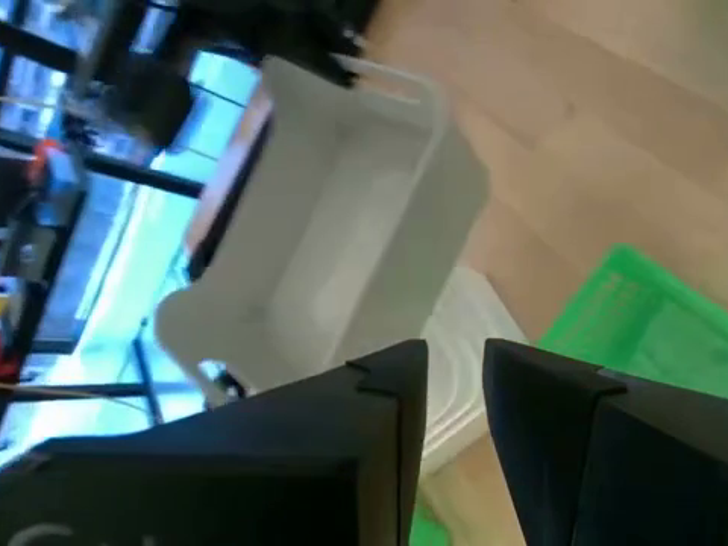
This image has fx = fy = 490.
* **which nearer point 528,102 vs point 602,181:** Point 602,181
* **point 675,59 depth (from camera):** 0.301 m
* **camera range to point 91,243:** 2.996 m
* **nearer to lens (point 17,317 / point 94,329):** Point 17,317
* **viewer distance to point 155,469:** 0.036 m
